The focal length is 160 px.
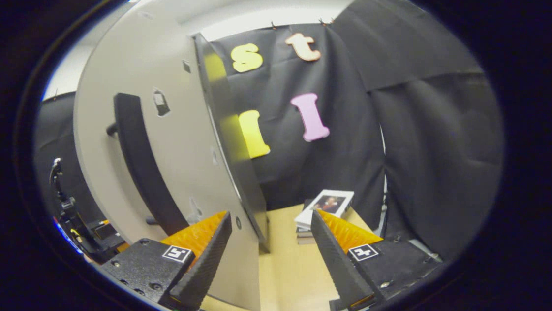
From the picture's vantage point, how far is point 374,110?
0.83 metres

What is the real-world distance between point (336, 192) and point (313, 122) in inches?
17.67

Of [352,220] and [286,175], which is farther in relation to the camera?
[286,175]

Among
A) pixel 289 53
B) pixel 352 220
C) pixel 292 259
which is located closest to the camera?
pixel 292 259

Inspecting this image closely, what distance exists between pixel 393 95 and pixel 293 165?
763 mm

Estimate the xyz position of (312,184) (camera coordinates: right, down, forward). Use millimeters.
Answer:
(222, 201, 935)

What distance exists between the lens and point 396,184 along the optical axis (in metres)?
0.83

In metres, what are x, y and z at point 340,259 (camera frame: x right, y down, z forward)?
(0.039, 0.070, 0.069)

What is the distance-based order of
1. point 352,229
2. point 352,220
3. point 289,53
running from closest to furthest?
point 352,229, point 352,220, point 289,53

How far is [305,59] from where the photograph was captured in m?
0.77

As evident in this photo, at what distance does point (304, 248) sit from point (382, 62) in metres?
1.11

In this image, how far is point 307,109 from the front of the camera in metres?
0.84

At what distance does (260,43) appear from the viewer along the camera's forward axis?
76.0 centimetres

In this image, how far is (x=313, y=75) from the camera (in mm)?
794

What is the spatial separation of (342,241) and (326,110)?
0.86m

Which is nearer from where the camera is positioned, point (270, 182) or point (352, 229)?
point (352, 229)

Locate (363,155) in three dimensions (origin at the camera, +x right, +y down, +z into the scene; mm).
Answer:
(557, -2, 894)

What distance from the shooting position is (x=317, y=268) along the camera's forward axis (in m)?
0.38

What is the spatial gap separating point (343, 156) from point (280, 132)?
1.355 feet

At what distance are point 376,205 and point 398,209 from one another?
0.20 metres

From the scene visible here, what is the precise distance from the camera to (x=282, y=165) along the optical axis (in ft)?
2.98

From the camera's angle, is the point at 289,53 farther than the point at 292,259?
Yes

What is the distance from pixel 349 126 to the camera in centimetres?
86.0
